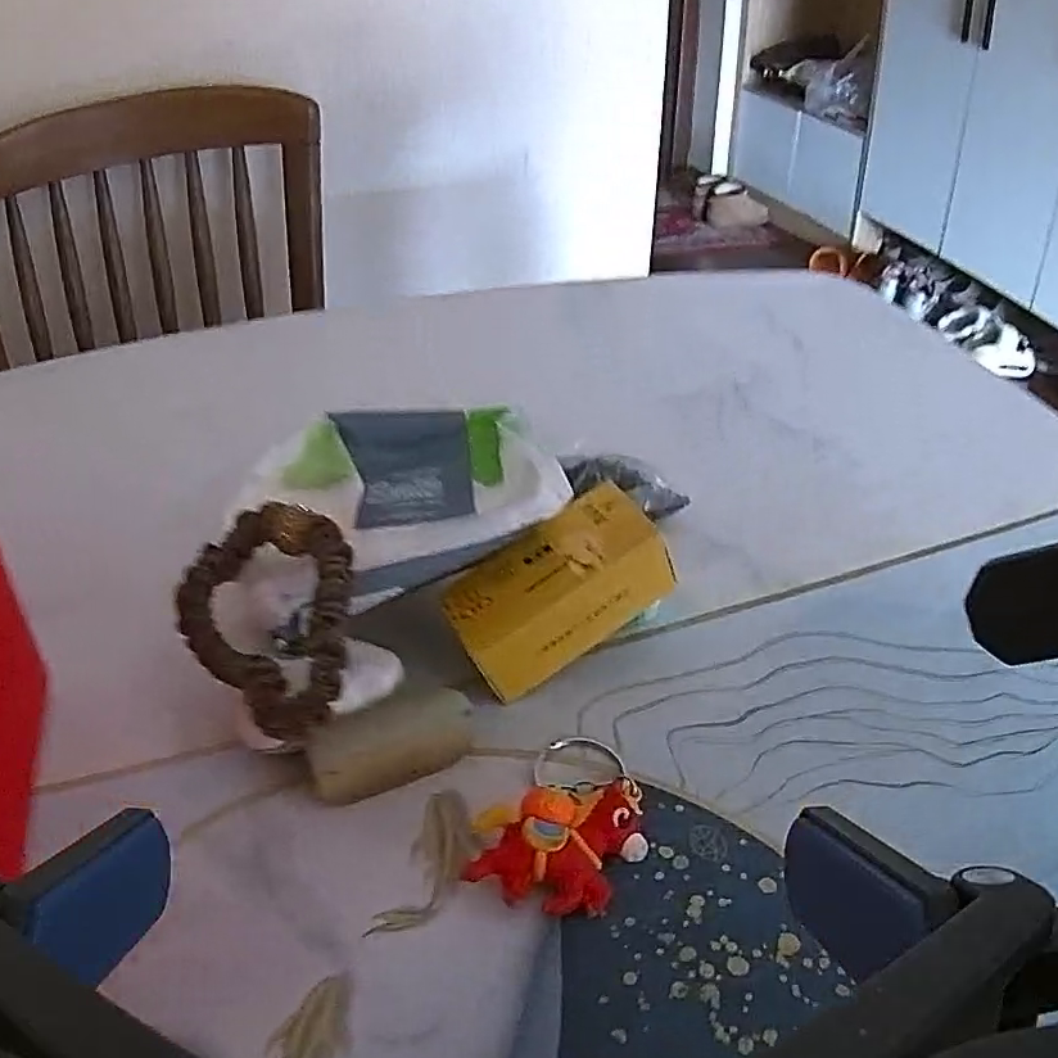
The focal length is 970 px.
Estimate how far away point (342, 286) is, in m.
1.242
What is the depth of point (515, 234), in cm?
129.1
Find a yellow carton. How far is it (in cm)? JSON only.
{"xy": [555, 593], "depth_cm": 29.7}
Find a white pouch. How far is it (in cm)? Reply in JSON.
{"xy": [414, 491], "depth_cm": 30.9}
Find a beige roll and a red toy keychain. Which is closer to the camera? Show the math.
Beige roll: pixel (388, 754), depth: about 28.0 cm
Red toy keychain: pixel (555, 850), depth: about 25.4 cm
Depths: 25.4 < 28.0
Closer to the camera: red toy keychain
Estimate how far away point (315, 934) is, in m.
0.249
